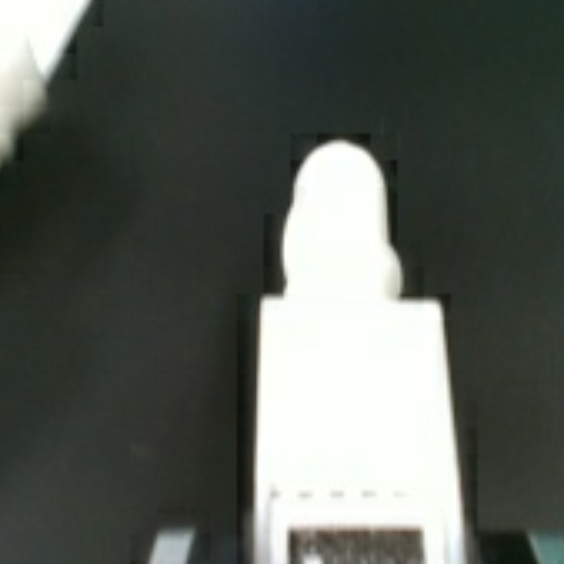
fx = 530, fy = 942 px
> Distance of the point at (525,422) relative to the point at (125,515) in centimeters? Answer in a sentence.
I'd say 9.6 centimeters.
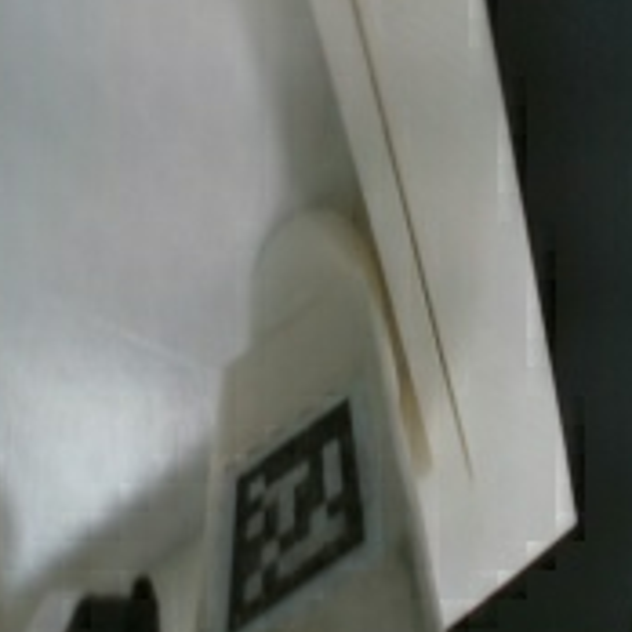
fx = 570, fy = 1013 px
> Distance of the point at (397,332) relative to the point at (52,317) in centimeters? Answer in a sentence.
I'd say 8.0 centimeters.
